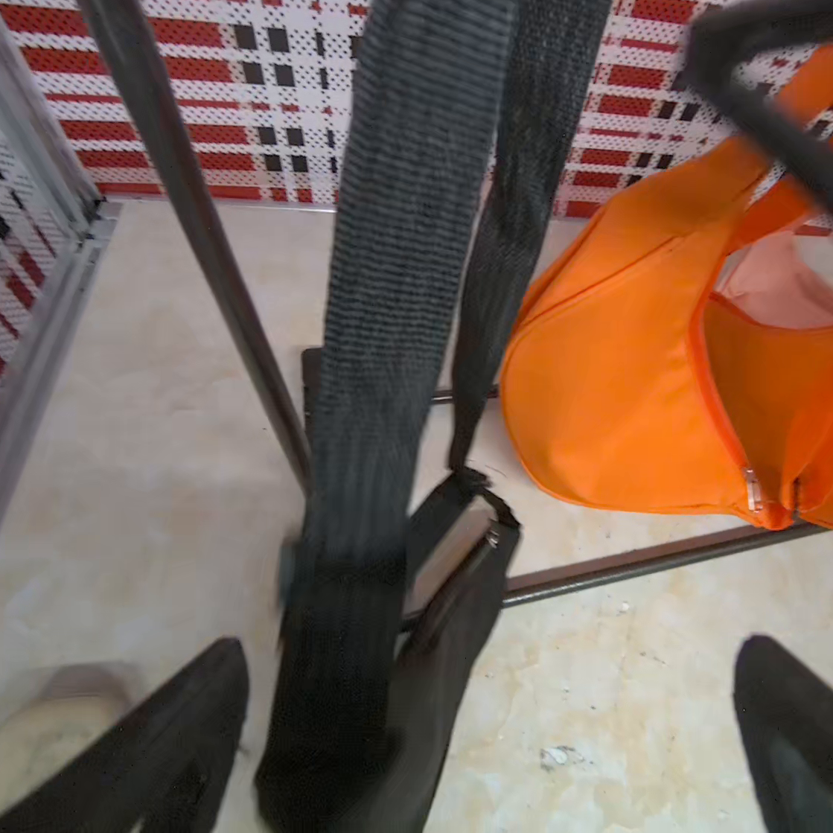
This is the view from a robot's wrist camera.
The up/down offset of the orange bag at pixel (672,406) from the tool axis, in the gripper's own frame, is 96 millimetres down.
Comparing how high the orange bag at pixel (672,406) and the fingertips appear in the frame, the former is higher.
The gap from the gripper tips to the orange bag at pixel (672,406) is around 312 millimetres.
